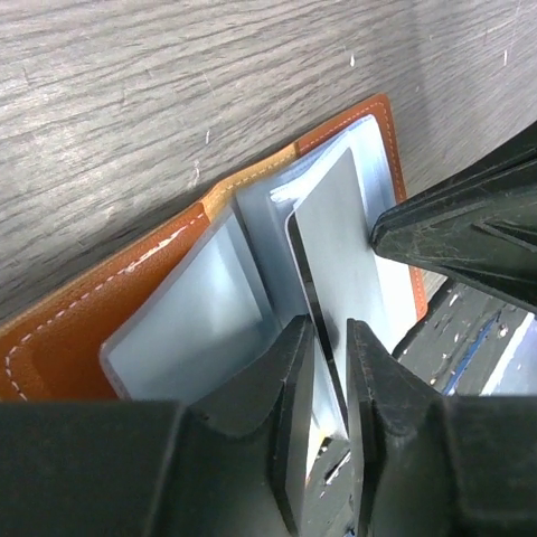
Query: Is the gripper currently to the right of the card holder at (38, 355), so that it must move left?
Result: Yes
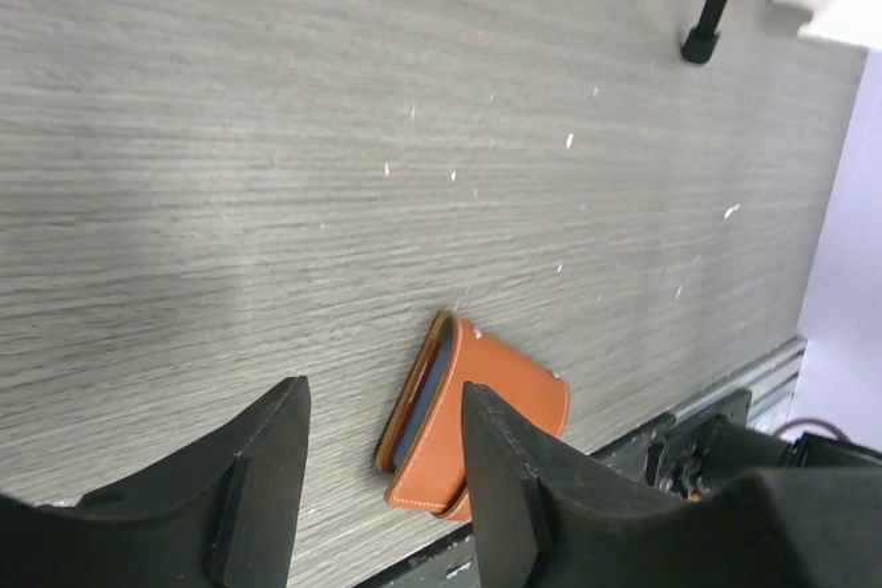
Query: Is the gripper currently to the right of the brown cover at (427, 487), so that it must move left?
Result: No
